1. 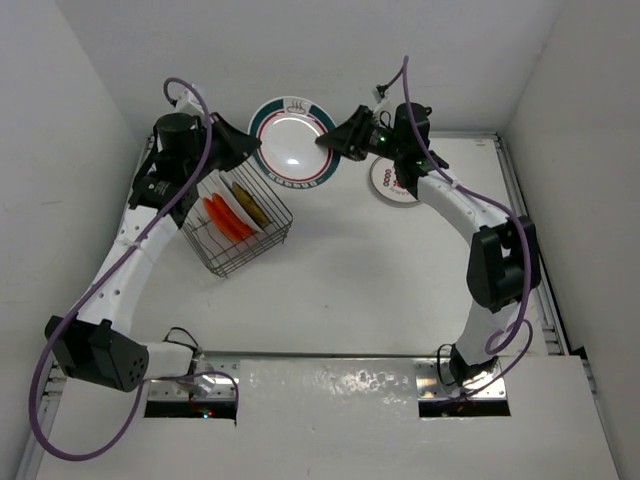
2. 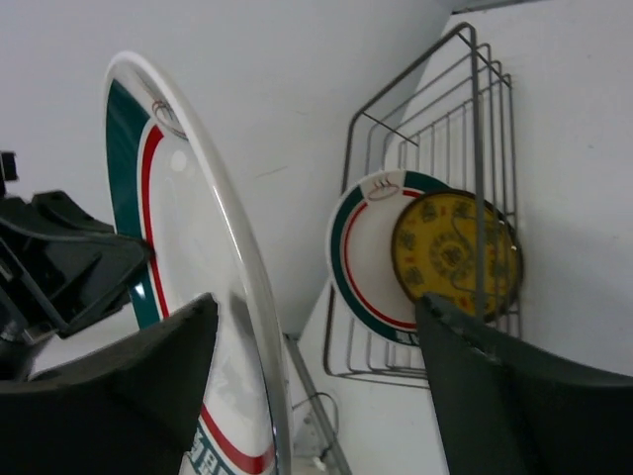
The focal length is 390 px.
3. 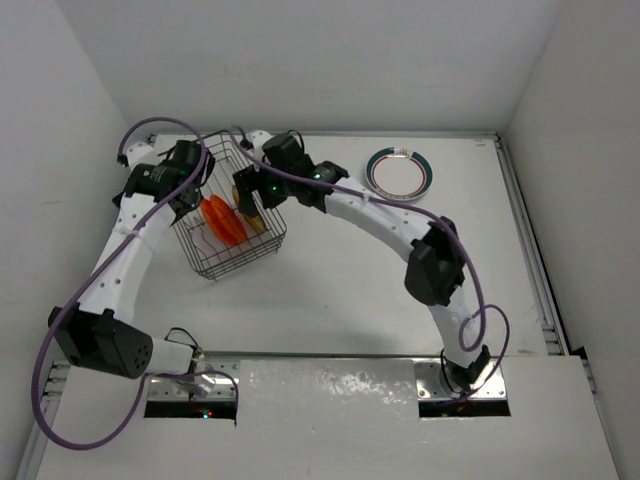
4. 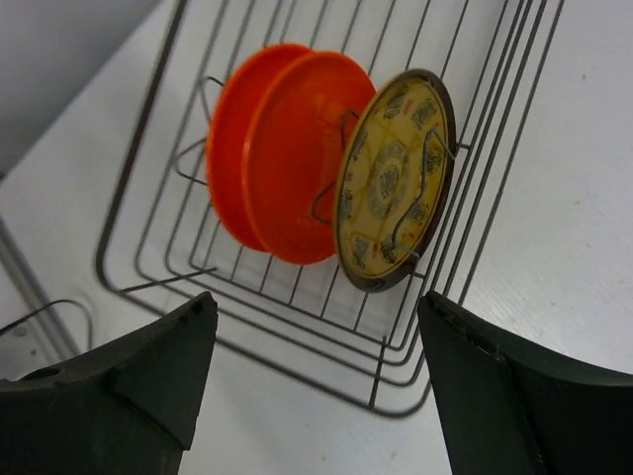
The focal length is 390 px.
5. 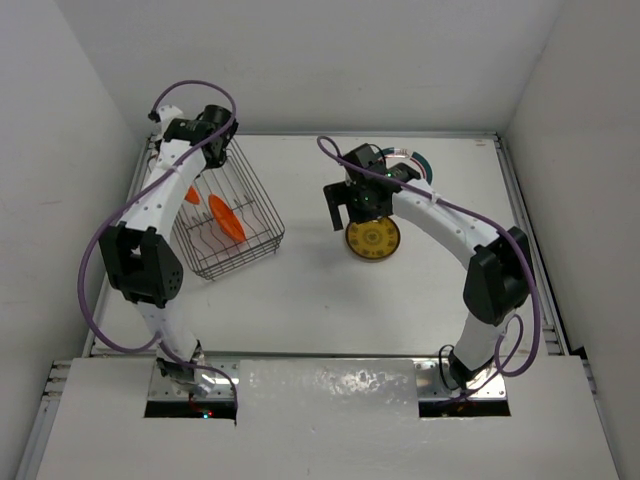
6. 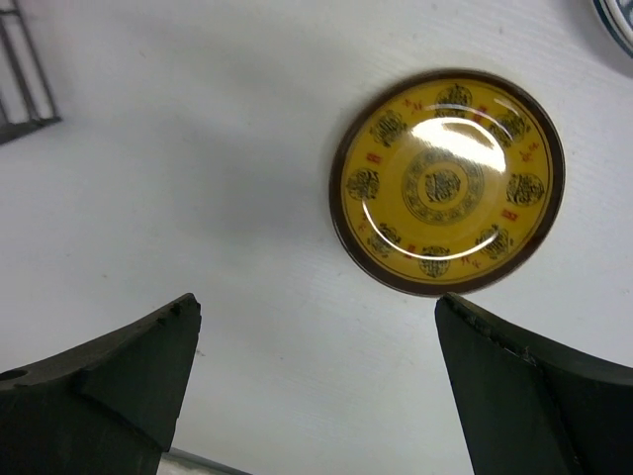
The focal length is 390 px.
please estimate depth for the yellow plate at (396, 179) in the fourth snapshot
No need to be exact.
That's 25 centimeters.
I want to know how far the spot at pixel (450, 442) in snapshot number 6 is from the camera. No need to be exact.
34 centimeters, roughly.
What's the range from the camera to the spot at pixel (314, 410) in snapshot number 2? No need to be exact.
68 centimeters.
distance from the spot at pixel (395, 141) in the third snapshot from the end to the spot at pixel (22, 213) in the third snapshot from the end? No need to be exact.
Around 44 centimeters, point to point.
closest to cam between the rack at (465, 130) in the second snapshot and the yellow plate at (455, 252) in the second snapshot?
The nearer one is the yellow plate.
